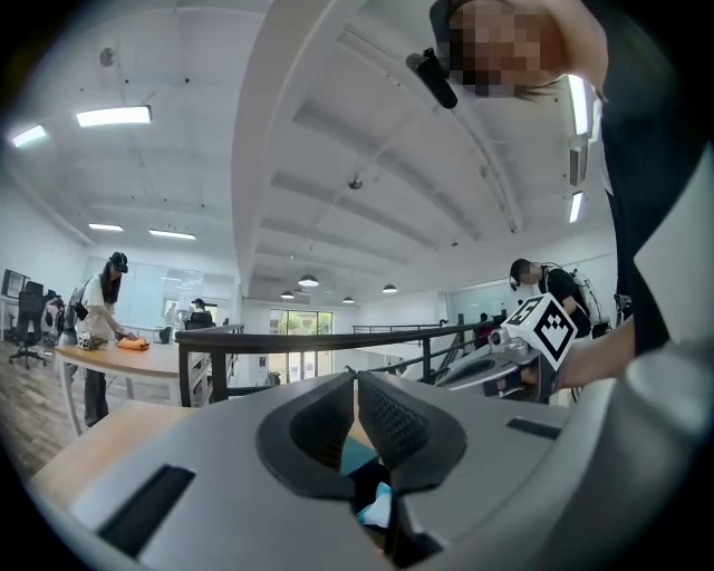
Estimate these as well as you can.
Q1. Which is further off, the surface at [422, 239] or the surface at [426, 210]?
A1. The surface at [422, 239].

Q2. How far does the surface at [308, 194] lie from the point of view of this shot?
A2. 10 feet.

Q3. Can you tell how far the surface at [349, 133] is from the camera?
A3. 6 feet.

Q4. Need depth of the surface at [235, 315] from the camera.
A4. 14 feet.

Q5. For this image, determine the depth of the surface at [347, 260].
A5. 21 feet.

